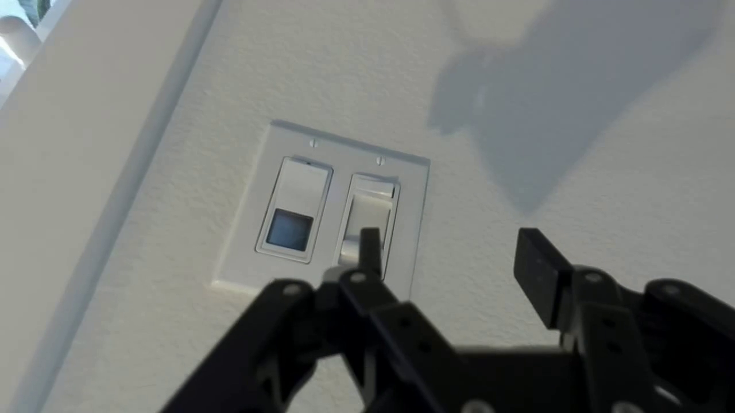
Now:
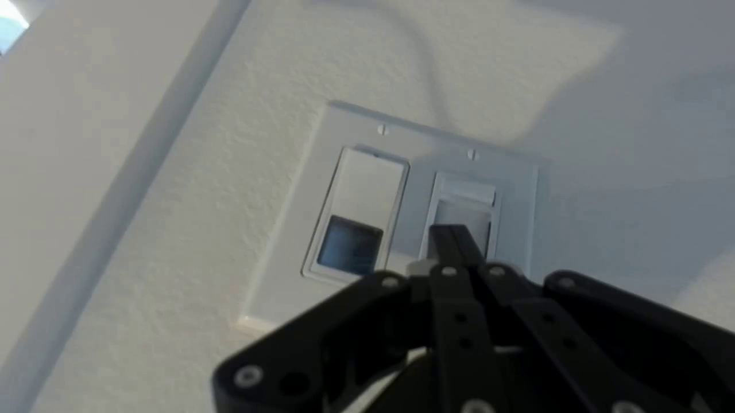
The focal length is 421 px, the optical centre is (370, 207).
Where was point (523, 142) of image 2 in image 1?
[418, 149]
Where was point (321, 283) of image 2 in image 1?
[270, 256]
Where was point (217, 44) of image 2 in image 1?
[182, 75]
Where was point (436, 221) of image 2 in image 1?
[351, 211]
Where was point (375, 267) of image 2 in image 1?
[307, 244]
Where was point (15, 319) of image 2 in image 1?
[51, 289]
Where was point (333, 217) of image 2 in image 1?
[277, 209]
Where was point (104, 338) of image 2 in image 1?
[116, 299]
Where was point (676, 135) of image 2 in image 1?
[531, 141]
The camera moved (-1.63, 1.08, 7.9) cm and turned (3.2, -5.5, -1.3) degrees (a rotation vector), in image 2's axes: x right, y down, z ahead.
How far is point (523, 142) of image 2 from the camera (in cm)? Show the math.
In image 1: (418, 149)
Lens distortion: small
Without the rotation = (418, 149) rotated by (-3.2, 5.5, 1.3) degrees = (460, 174)
Disparity in x = 460 - 523 = -63 px
Pixels from centre = 460 - 370 = 90 px
Depth = (focal length × move right - pixels from centre × move ahead) / disparity = (421 × (-1.63) - 90 × 7.9) / (-63) = (-686.23 - 711) / (-63) = -1397.23 / (-63) = 22.2 cm
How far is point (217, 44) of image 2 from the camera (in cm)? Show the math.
In image 1: (182, 75)
Lens distortion: small
Without the rotation = (182, 75) rotated by (-3.2, 5.5, 1.3) degrees = (234, 101)
Disparity in y = 101 - 44 = 57 px
Pixels from centre = 101 - 207 = -106 px
Depth = (focal length × move down - pixels from centre × move ahead) / disparity = (421 × 1.08 - (-106) × 7.9) / 57 = (454.68 - (-837.4)) / 57 = 1292.08 / 57 = 22.7 cm
